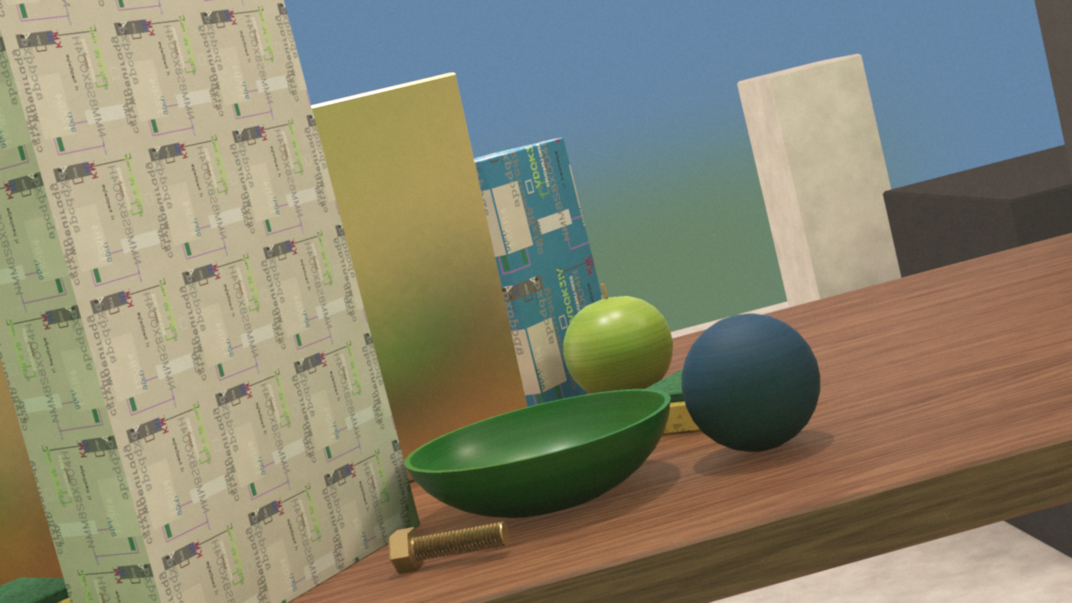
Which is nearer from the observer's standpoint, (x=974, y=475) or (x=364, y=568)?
(x=974, y=475)

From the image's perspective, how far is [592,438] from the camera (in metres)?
0.928

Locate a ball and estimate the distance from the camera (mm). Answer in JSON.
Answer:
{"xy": [750, 382], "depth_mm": 835}

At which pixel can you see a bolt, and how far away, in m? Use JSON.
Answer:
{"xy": [442, 545], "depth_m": 0.798}

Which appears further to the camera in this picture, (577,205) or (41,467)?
(577,205)

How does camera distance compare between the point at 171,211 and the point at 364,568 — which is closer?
the point at 171,211

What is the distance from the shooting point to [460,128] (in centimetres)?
100.1

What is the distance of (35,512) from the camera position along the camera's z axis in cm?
91.8

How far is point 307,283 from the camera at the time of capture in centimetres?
84.7

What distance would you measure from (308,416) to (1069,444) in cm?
35.8

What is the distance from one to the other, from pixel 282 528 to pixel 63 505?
0.105 m

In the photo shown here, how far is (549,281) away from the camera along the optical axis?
1.144 metres

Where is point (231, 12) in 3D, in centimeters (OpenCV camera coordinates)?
(-14.9, -14.1, 82.9)

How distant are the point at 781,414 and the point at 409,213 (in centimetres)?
27.0

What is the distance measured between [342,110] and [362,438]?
0.209 m

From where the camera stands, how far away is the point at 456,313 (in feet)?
3.316

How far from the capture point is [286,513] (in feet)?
2.656

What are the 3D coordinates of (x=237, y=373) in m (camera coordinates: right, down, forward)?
(-0.140, 0.034, 0.795)

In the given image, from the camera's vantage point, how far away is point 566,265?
1.163 metres
